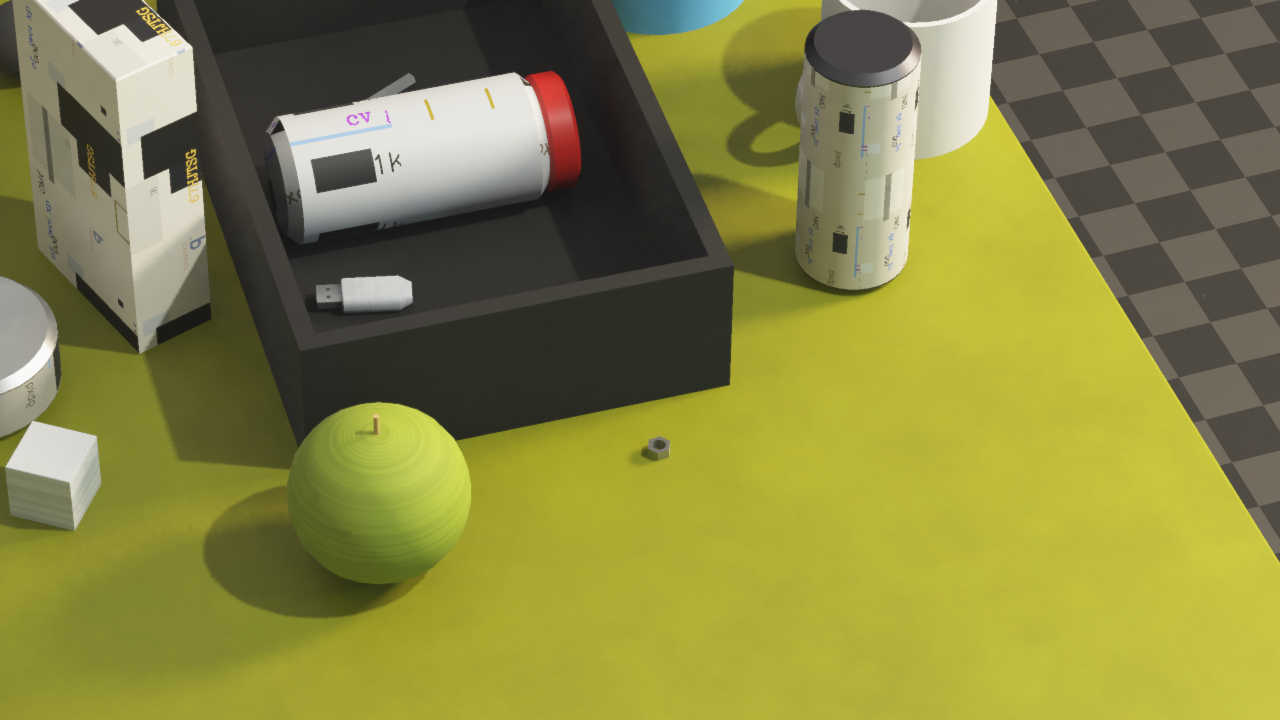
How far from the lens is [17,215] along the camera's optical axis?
7.365ft

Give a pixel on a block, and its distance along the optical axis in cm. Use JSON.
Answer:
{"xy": [53, 475], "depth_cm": 207.7}

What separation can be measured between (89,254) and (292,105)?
0.553ft

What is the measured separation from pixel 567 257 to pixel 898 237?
0.157m

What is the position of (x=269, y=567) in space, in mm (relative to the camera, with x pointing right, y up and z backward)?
(-163, -92, -2080)

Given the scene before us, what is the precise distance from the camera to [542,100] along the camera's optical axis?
2.217 meters

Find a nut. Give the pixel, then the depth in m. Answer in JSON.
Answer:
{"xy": [658, 444], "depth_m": 2.136}

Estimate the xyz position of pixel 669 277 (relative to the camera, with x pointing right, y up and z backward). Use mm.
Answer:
(13, 37, -2109)

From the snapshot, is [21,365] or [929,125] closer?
[21,365]

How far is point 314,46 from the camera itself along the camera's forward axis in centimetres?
233.2

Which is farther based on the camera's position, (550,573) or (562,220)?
(562,220)

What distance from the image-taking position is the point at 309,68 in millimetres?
2320

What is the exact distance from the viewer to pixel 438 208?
221.4 cm

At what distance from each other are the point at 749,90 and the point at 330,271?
0.792 feet

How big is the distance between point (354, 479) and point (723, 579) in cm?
17.4

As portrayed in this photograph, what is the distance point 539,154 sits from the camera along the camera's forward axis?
2.212 metres

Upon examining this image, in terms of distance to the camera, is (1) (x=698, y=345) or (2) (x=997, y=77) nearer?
(1) (x=698, y=345)

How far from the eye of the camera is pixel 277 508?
2.107 meters

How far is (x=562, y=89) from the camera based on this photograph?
2.222 metres
